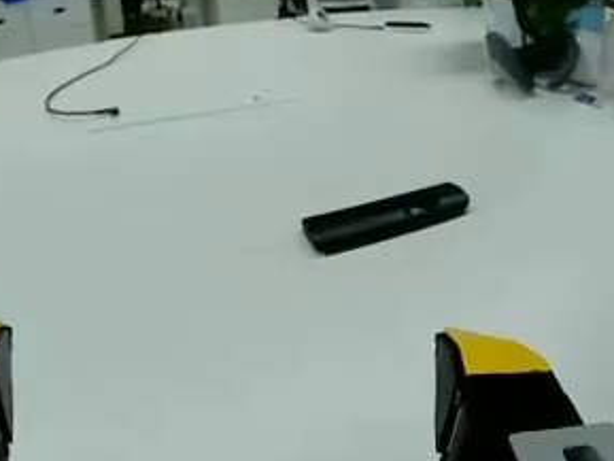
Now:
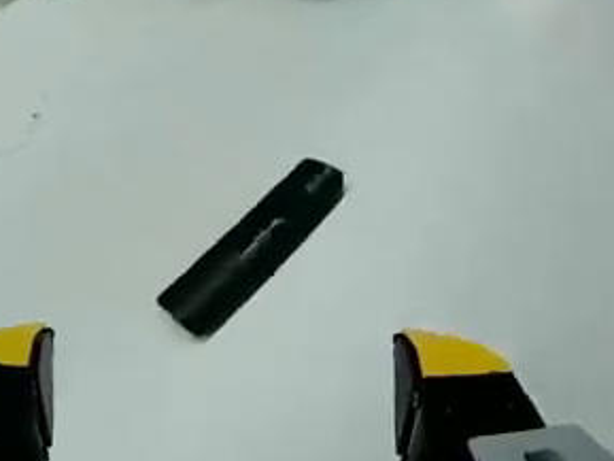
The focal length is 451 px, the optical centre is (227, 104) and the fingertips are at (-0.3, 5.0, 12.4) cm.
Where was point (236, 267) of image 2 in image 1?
[369, 225]
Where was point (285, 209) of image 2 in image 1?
[422, 205]
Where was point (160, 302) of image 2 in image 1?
[303, 223]
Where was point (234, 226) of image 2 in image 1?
[377, 200]
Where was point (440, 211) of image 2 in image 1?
[532, 249]
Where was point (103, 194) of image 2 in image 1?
[290, 157]
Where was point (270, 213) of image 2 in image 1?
[410, 203]
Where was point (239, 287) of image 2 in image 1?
[366, 236]
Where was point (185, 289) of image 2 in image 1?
[325, 223]
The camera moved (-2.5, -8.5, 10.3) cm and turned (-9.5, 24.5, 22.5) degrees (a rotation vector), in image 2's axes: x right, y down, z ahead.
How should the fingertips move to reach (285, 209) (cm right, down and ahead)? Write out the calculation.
Match in image 1: (422, 205)
Lens distortion: large, but it mostly cancels out here
Without the rotation = (422, 205) rotated by (9.5, -24.5, -22.5) degrees = (228, 86)
Shift in y = 86 - 209 = -123 px
Pixels from centre = 86 - 104 = -18 px
Depth = (focal length · move down - pixels from centre · move ahead) / shift = (451 · (-8.5) - (-18) · 10.3) / (-123) = (-3833.5 - (-185.4)) / (-123) = -3648.1 / (-123) = 29.7 cm
Right of the camera ≈ 3.9 cm
Down from the camera ≈ 7.1 cm
Offset = (right, down, depth) - fingertips = (3.9, 7.1, 29.7) - (-0.3, 5.0, 12.4) = (4.2, 2.1, 17.3) cm
Would the fingertips close on that exact spot? no
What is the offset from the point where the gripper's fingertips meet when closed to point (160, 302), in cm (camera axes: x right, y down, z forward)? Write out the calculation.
Match in image 1: (303, 223)
Lens distortion: too large to triangulate
Estimated depth ≈ 25.4 cm
Right of the camera ≈ -4.1 cm
Down from the camera ≈ 12.1 cm
Offset = (right, down, depth) - fingertips = (-4.1, 12.1, 25.4) - (-0.3, 5.0, 12.4) = (-3.8, 7.1, 13.0) cm
Would the fingertips close on that exact spot? no
